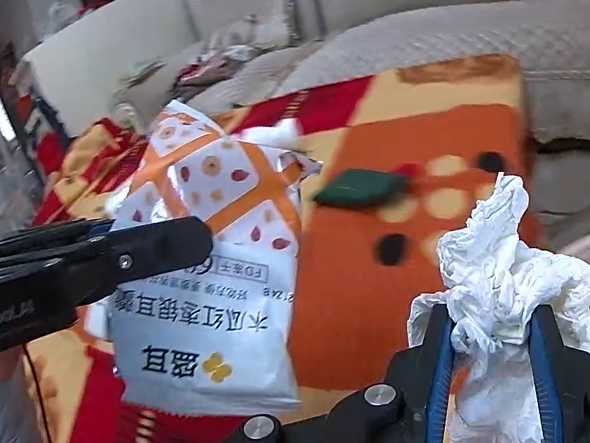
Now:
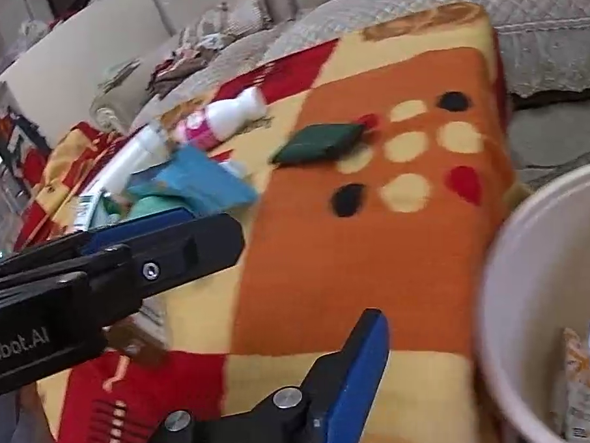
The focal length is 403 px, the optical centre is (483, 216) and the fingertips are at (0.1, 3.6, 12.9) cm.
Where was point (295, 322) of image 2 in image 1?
[340, 360]
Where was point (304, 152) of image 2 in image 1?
[346, 196]
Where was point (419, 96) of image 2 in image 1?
[458, 152]
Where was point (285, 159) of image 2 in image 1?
[326, 200]
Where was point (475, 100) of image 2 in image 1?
[509, 162]
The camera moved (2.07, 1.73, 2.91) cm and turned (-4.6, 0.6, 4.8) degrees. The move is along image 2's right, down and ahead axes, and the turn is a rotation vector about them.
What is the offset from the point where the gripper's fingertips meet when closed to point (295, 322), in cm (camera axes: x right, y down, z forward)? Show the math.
Same point in image 1: (340, 360)
Lens distortion: too large to triangulate
Depth by eye ≈ 19.7 cm
Right of the camera ≈ -10.2 cm
Down from the camera ≈ 5.7 cm
Offset = (right, down, depth) - fingertips = (-10.2, 5.7, 19.7) - (0.1, 3.6, 12.9) = (-10.3, 2.1, 6.8) cm
Between the fingers? no
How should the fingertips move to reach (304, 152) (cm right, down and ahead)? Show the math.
Same point in image 1: (346, 196)
Lens distortion: too large to triangulate
Depth by eye ≈ 29.4 cm
Right of the camera ≈ -14.2 cm
Down from the camera ≈ -5.1 cm
Offset = (right, down, depth) - fingertips = (-14.2, -5.1, 29.4) - (0.1, 3.6, 12.9) = (-14.3, -8.7, 16.5) cm
Between the fingers? no
